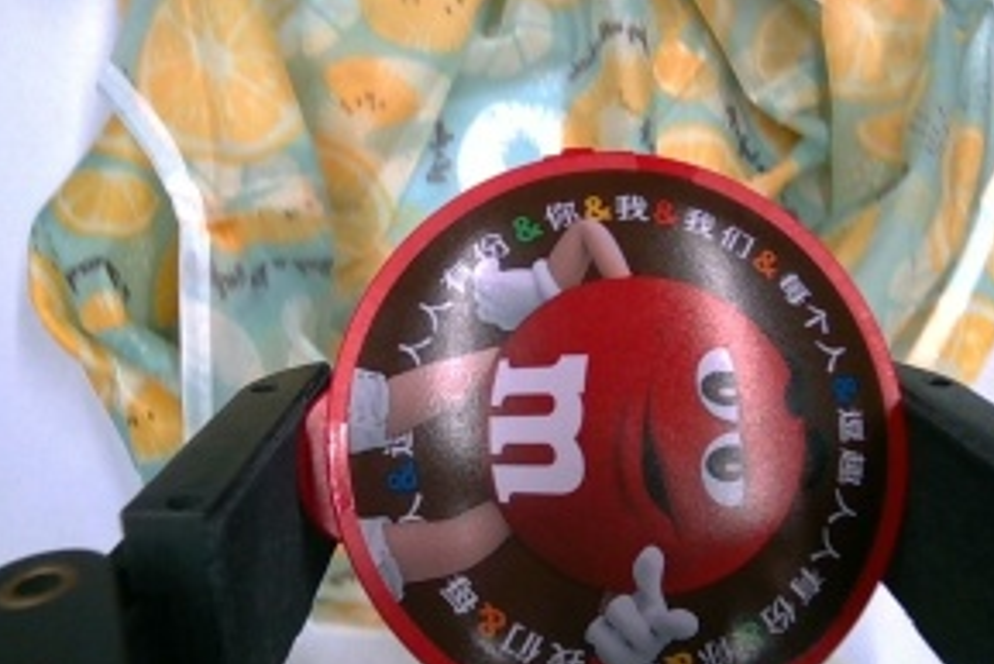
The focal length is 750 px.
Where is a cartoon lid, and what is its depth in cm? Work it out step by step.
Position in the image: (617, 431)
Opposite edges: (409, 240), (825, 656)
Span in pixels = √((825 - 409)² + (656 - 240)²) = 588 px
Real span ≈ 6.4 cm
Distance from the camera = focal length · real span / span in pixels = 750 · 6.4 / 588 = 8.2 cm
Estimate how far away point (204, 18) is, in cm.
18.5
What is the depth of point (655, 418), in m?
0.081
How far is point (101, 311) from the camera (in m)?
0.181
